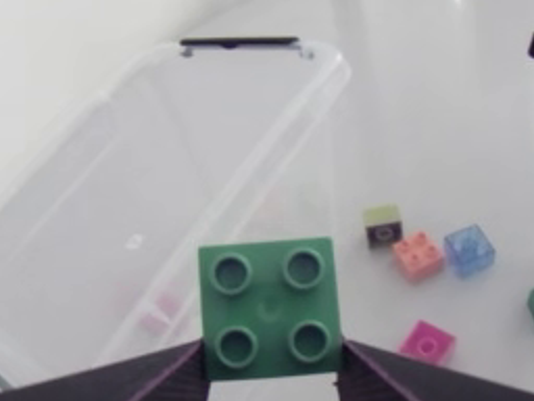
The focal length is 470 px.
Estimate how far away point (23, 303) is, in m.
0.310
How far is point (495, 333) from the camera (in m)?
0.319
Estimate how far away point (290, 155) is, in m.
0.250
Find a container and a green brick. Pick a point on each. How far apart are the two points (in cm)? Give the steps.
Container: at (76, 218), depth ~ 34.5 cm
Green brick: at (265, 310), depth ~ 10.5 cm
Difference in the image plane ~ 15.3 cm
Depth difference = 34.5 - 10.5 = 24.0 cm
Total distance = sqrt(difference in the image plane**2 + depth difference**2) = sqrt(15.3**2 + 24.0**2) = 28.5 cm
